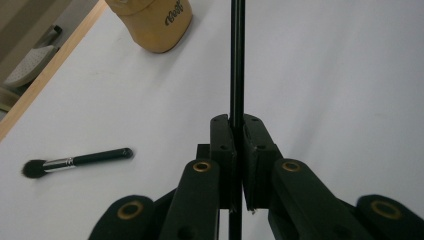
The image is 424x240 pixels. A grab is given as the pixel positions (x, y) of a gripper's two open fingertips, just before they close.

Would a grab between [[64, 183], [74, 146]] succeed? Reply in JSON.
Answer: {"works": true}

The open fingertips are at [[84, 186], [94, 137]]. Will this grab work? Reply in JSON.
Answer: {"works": true}

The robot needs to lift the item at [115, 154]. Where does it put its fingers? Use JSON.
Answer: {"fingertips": [[76, 177], [83, 148]]}

